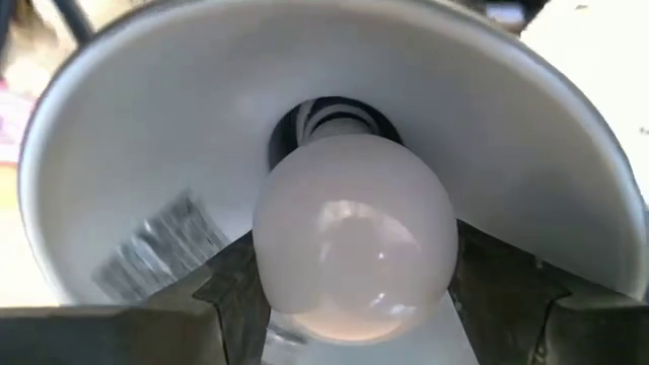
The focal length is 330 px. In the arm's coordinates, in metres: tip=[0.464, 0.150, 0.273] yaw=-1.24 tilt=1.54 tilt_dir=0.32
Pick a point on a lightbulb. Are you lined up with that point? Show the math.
Lightbulb: pixel (354, 238)
Going straight down, the gripper lands at: (284, 343)
Offset right in the image ≈ -0.011 m (measured parallel to the ground, though from here the point appears right of the landing spot)
Offset up in the image ≈ -0.030 m (measured parallel to the ground, though from here the point appears above the landing spot)
Image right, in the arm's axes = (cos(yaw), sin(yaw)) = (cos(-1.24), sin(-1.24)) = (0.325, -0.946)
Image up, in the arm's axes = (-sin(yaw), cos(yaw)) = (0.946, 0.325)
Move = offset right × image right + offset up × image up = -0.011 × (0.325, -0.946) + (-0.030) × (0.946, 0.325) = (-0.032, 0.001) m
New position = tip + move = (0.464, 0.150) + (-0.032, 0.001) = (0.432, 0.151) m
Distance to move = √((-0.032)² + 0.001²) = 0.032 m
Lined up (within 0.02 m)? 0.032 ≥ 0.02, so no
